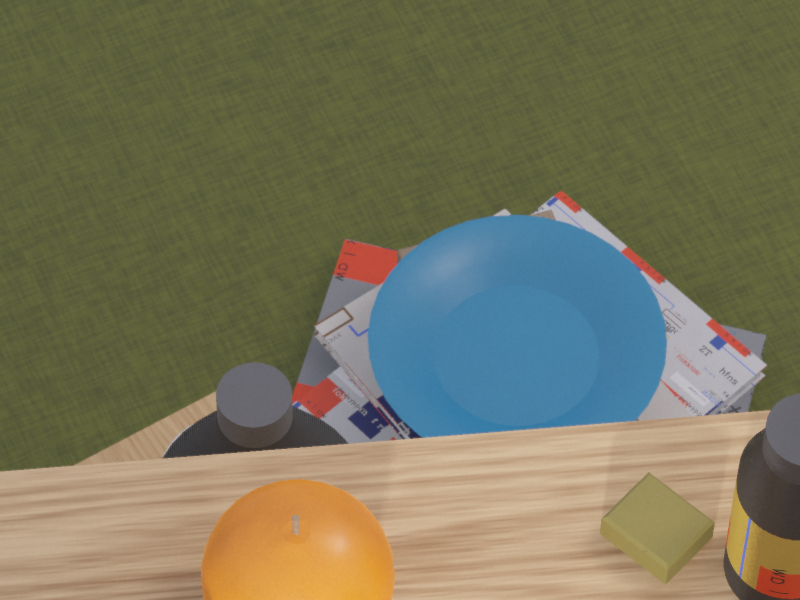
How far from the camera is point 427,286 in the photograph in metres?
1.757

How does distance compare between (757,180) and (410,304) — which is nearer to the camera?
(410,304)

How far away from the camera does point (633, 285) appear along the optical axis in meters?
1.752

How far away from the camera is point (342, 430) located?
1.770 m

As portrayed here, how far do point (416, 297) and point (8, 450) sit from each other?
21.7 centimetres

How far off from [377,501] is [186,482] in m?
0.072

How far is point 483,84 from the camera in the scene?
1.919m

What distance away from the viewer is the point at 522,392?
1.734 meters

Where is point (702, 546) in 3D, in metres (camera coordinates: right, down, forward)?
(0.112, 0.091, 1.365)

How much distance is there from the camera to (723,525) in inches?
54.02

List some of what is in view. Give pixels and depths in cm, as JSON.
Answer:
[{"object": "plate", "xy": [515, 330], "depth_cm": 175.3}]

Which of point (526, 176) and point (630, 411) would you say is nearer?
point (630, 411)

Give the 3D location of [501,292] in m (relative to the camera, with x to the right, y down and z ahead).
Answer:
(0.049, -0.004, 1.765)

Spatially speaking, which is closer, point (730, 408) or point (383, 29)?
point (730, 408)

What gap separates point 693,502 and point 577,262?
39.8 cm

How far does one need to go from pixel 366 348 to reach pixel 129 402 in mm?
123

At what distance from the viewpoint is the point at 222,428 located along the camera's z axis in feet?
4.778

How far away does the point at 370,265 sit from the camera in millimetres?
1835
